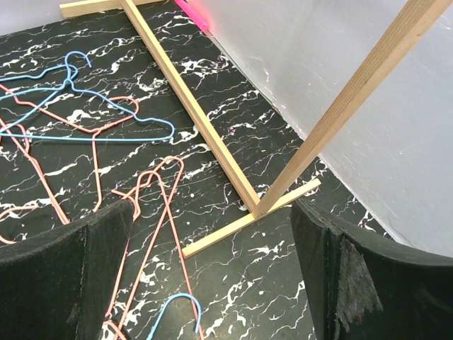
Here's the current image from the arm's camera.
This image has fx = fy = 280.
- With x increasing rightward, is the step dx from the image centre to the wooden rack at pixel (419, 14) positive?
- yes
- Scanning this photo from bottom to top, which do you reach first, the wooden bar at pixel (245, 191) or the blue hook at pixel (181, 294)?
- the blue hook
